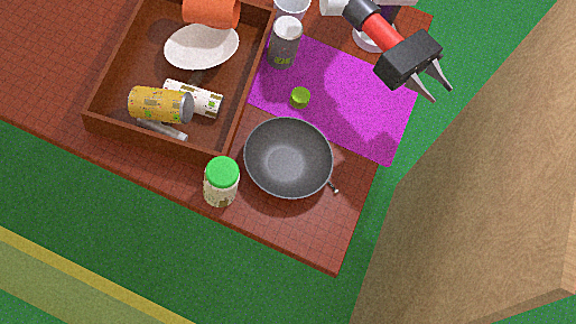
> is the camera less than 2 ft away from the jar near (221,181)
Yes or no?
no
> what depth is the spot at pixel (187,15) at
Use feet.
3.8
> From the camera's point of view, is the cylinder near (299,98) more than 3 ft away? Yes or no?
yes
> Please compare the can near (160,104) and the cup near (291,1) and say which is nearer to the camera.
can
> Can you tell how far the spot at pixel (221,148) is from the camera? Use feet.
3.8
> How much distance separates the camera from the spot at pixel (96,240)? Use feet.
6.4
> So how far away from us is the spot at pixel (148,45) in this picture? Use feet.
4.1
